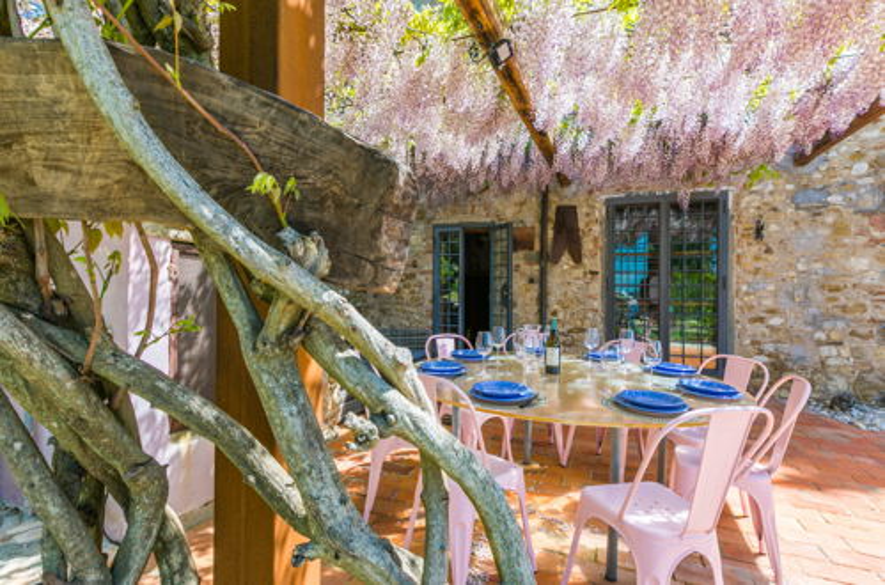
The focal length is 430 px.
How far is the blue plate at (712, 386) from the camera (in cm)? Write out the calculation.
Opposite edges: (676, 384), (740, 393)
Physical span ≈ 32.0 cm
Apparent span = √((740 - 676)² + (393 - 384)²) = 65 px
Distance = focal length × physical span / apparent span = 430 × 32.0 / 65 = 211.7 cm
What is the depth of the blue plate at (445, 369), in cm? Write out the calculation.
Opposite edges: (418, 365), (466, 370)
Physical span ≈ 26.7 cm
Apparent span = √((466 - 418)² + (370 - 365)²) = 48 px
Distance = focal length × physical span / apparent span = 430 × 26.7 / 48 = 239.2 cm
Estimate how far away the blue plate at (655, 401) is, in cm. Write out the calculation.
Opposite edges: (612, 398), (689, 407)
Physical span ≈ 32.3 cm
Apparent span = √((689 - 612)² + (407 - 398)²) = 78 px
Distance = focal length × physical span / apparent span = 430 × 32.3 / 78 = 178.1 cm
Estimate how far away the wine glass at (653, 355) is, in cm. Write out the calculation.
Opposite edges: (651, 340), (651, 368)
Physical span ≈ 15.7 cm
Apparent span = 368 - 340 = 28 px
Distance = focal length × physical span / apparent span = 430 × 15.7 / 28 = 241.1 cm
